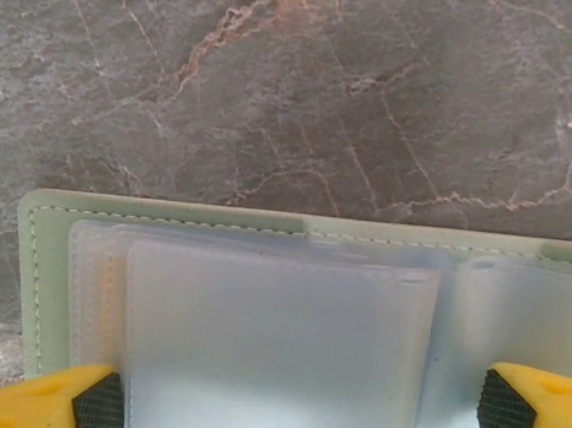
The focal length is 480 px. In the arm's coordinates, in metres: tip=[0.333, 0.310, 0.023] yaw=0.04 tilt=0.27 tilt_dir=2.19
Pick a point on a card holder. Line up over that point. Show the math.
Card holder: at (270, 319)
Where the gripper would land: (301, 384)
Gap right in the image ≈ -0.005 m
Gap up in the image ≈ 0.016 m
Image right, in the arm's axes = (cos(yaw), sin(yaw)) = (cos(0.04), sin(0.04)) = (0.999, 0.040)
Image up, in the arm's axes = (-sin(yaw), cos(yaw)) = (-0.040, 0.999)
Move = gap right × image right + gap up × image up = -0.005 × (0.999, 0.040) + 0.016 × (-0.040, 0.999) = (-0.006, 0.016) m
New position = tip + move = (0.333, 0.310) + (-0.006, 0.016) = (0.327, 0.326) m
Distance to move = √((-0.006)² + 0.016²) = 0.017 m
Lined up already (within 0.02 m)? 0.017 < 0.02, so yes
